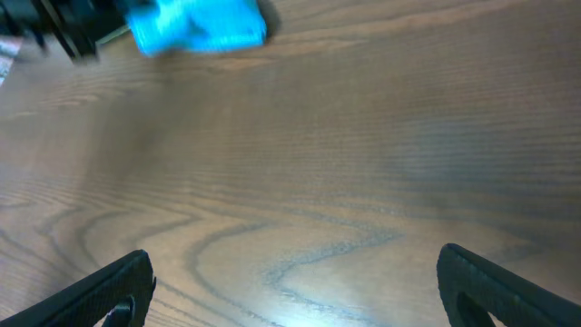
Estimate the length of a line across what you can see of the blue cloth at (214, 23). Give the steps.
Real span ≈ 14.4 cm
Endpoints: (131, 29), (263, 21)
Apparent span = sqrt((263 - 131)^2 + (29 - 21)^2) = 132 px
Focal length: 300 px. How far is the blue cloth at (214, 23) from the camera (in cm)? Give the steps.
Depth = focal length * real span / apparent span = 300 * 14.4 / 132 = 32.7 cm
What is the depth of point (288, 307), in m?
0.232
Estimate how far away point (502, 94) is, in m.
0.211
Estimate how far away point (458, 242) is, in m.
0.194
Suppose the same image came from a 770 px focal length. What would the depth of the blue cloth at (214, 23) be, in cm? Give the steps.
Depth = focal length * real span / apparent span = 770 * 14.4 / 132 = 84.0 cm
